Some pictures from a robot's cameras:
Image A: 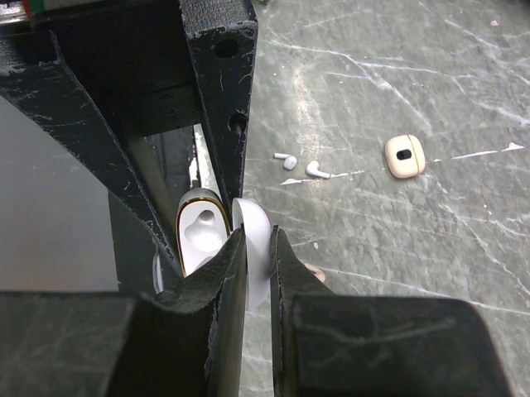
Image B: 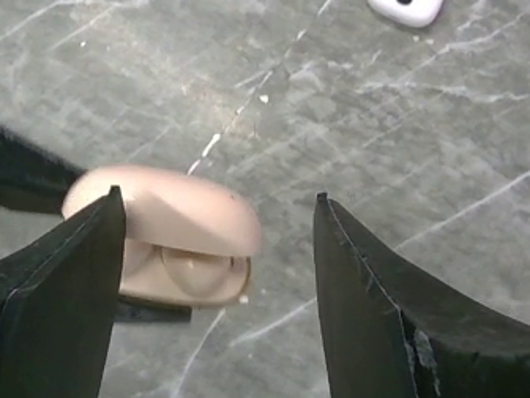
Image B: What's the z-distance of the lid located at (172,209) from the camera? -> The depth is 6.4 inches.
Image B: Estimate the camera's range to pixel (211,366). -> 17.1 inches or so.
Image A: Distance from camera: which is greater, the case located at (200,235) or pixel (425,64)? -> Pixel (425,64), it's more distant.
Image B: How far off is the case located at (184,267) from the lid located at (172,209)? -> About 0.6 inches apart.
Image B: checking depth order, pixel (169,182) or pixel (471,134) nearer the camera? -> Closer: pixel (169,182)
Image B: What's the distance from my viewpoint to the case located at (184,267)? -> Maybe 6.5 inches.
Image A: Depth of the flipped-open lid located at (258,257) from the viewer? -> About 5.5 inches.
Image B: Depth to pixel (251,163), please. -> 17.6 inches from the camera.
